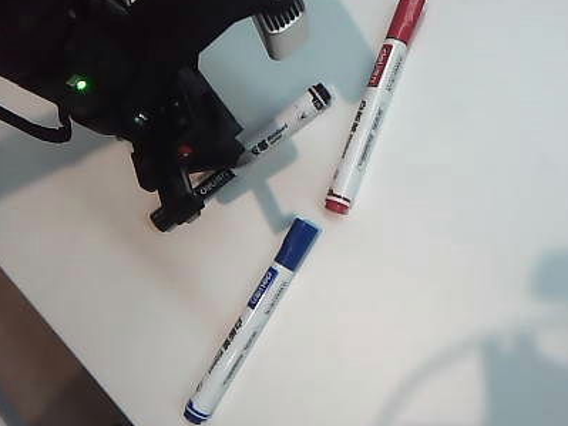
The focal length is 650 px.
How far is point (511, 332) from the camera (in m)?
0.37
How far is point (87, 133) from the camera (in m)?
0.47
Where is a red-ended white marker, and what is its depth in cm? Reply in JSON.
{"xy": [375, 103], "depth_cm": 40.2}
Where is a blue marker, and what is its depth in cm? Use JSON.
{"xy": [302, 232], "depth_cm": 40.2}
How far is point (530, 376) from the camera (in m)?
0.37
